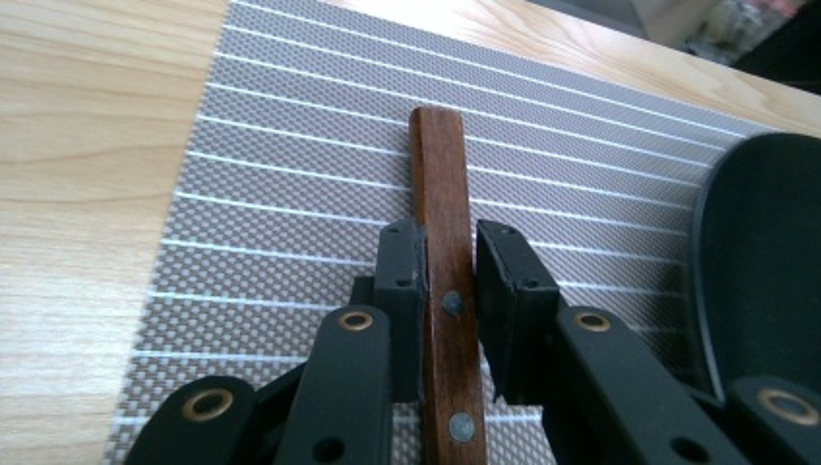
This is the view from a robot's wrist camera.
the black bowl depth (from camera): 15 cm
